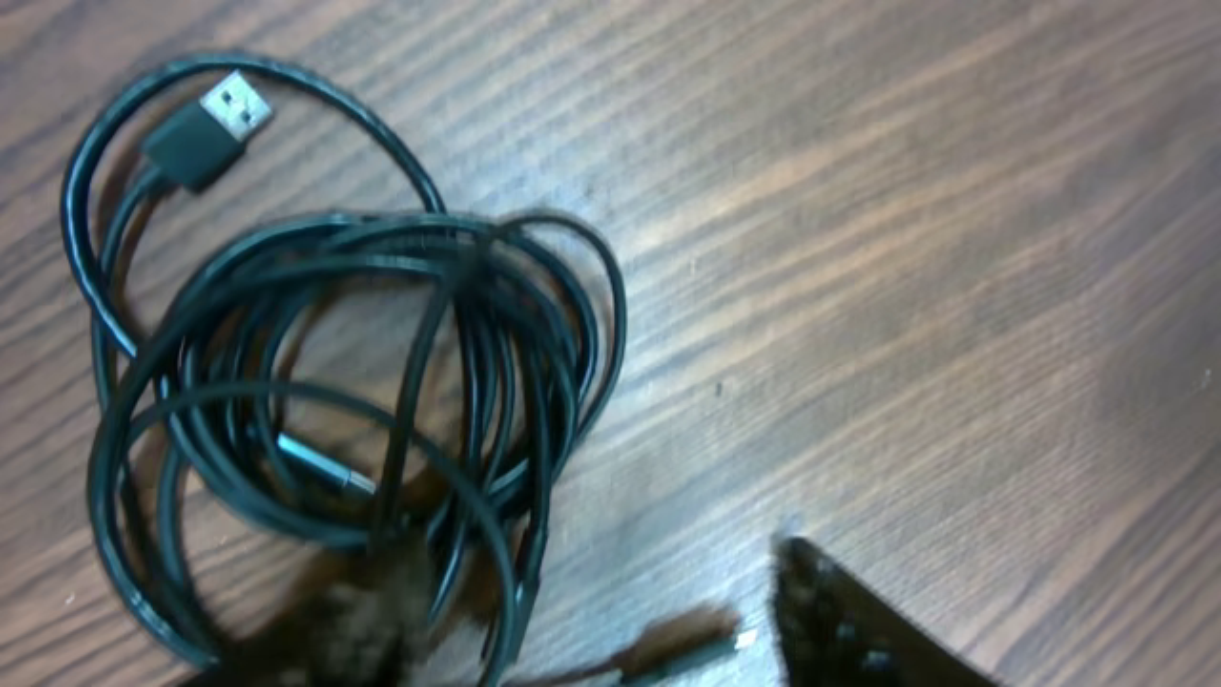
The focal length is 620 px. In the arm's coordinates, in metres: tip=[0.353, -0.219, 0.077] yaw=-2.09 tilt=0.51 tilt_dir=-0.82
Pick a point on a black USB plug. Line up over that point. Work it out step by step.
Black USB plug: pixel (193, 145)
Going straight down, the gripper lands at: (561, 474)
Error right in the image ≈ -0.096 m
Error up in the image ≈ 0.085 m
Image right, in the arm's axes = (cos(yaw), sin(yaw)) = (cos(-2.09), sin(-2.09)) = (-0.496, -0.868)
Image up, in the arm's axes = (-sin(yaw), cos(yaw)) = (0.868, -0.496)
Move = error right · image right + error up · image up = -0.096 · (-0.496, -0.868) + 0.085 · (0.868, -0.496) = (0.121, 0.041) m
Target = tip + move = (0.353, -0.219) + (0.121, 0.041) = (0.474, -0.178) m
Length of the move = √(0.121² + 0.041²) = 0.128 m
Lined up before the move (within 0.02 m)? 0.128 ≥ 0.02, so no
